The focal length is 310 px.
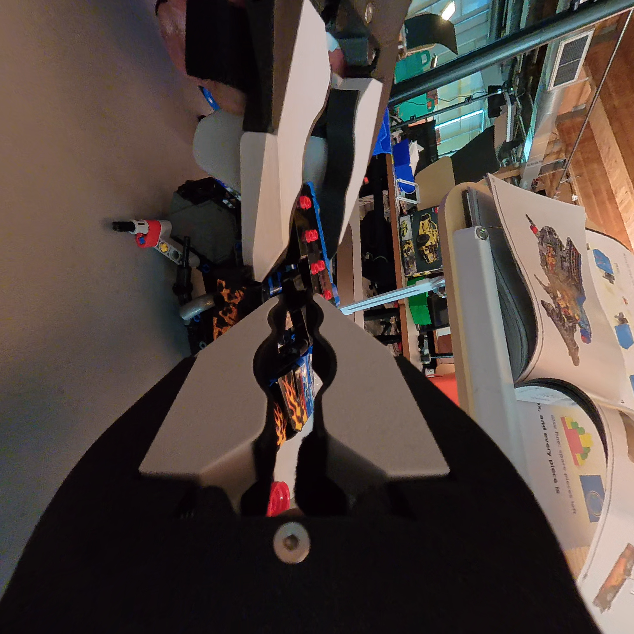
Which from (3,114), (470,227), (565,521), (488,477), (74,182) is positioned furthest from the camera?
(470,227)

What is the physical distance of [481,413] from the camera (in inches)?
9.06

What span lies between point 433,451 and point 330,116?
158mm

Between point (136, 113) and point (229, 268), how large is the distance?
0.116 metres

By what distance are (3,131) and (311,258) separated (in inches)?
5.20

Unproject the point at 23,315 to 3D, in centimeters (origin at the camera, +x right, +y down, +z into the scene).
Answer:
(-11.3, 0.0, 11.2)

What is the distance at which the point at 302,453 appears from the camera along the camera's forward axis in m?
0.278

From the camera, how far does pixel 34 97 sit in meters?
0.127

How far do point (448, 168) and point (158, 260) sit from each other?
85.41 inches

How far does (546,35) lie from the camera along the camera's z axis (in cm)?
80.4

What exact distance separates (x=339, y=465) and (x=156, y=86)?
9.38 inches

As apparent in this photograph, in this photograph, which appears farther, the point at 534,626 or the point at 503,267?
the point at 503,267

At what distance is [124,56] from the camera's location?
0.565 feet

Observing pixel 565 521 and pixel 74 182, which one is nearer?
pixel 74 182

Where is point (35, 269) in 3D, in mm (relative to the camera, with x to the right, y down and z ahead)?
(-113, -18, 118)

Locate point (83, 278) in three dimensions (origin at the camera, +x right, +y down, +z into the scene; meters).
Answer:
(-0.106, -0.017, 0.135)

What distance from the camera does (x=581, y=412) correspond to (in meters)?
0.271

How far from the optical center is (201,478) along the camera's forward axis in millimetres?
60

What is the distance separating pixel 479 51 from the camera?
0.840 metres

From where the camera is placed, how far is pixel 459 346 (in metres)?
0.253

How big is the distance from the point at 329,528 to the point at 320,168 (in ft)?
0.569

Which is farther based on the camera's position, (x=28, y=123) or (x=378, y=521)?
(x=28, y=123)

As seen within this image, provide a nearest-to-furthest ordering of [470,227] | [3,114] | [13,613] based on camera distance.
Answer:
[13,613] → [3,114] → [470,227]
